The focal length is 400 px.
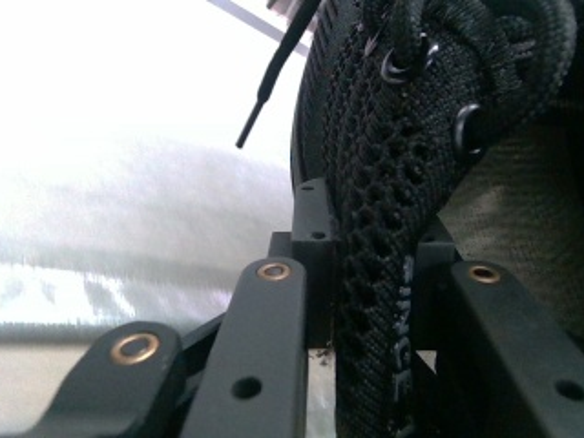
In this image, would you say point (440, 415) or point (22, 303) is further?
point (22, 303)

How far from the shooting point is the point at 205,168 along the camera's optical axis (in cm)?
48.4

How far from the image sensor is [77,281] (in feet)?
1.041

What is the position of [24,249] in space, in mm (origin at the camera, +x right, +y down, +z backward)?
(-198, 22, -312)

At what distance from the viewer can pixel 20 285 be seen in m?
0.295

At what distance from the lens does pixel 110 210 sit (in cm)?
37.3

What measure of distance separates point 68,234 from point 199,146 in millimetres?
207

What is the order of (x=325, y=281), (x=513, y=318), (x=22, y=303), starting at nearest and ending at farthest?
(x=513, y=318)
(x=325, y=281)
(x=22, y=303)

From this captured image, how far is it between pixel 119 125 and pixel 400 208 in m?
0.439

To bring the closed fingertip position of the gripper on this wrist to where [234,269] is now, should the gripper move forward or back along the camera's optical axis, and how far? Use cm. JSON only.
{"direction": "forward", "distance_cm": 30.3}

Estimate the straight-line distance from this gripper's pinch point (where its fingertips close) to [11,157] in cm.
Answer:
35.4

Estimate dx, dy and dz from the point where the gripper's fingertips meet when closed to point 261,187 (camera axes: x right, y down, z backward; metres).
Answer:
(-0.059, -0.049, -0.417)

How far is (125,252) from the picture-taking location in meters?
0.356

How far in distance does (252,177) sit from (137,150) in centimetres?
14.5

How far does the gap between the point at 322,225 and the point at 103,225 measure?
0.321 m

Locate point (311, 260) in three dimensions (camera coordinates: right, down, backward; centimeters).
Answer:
(0.4, 0.9, -8.4)

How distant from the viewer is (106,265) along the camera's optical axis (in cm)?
33.9

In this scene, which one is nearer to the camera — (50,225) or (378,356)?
(378,356)

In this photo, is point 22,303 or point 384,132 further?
point 22,303

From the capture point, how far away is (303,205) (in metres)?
0.097

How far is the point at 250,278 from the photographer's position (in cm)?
7.4

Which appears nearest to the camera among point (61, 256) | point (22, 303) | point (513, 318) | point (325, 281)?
point (513, 318)

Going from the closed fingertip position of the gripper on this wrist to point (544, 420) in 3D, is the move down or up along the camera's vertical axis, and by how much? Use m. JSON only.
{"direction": "down", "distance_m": 0.017}

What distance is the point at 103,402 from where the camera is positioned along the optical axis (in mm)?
51

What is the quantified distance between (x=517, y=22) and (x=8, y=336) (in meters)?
0.323

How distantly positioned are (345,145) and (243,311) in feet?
0.152

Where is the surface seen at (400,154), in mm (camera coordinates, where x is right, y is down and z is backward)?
(21, -13, -76)
